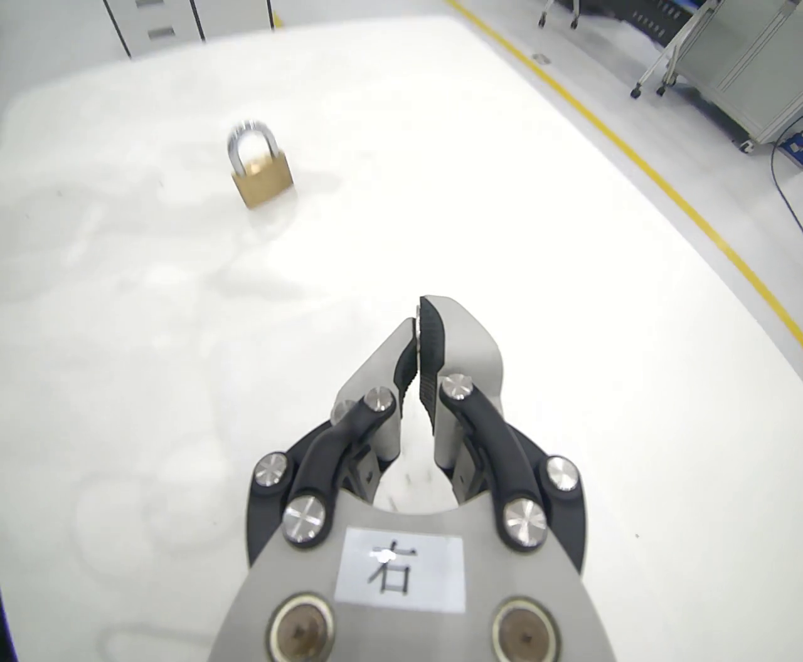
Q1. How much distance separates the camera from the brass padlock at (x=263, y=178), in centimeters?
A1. Depth: 23.7 centimeters.

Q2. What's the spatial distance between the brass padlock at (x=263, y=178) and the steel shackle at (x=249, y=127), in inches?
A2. That's roughly 1.5 inches.

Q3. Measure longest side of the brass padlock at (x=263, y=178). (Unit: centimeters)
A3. It comes to about 5.9 centimeters.

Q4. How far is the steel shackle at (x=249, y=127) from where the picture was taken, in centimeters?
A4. 20.7 centimeters, roughly.

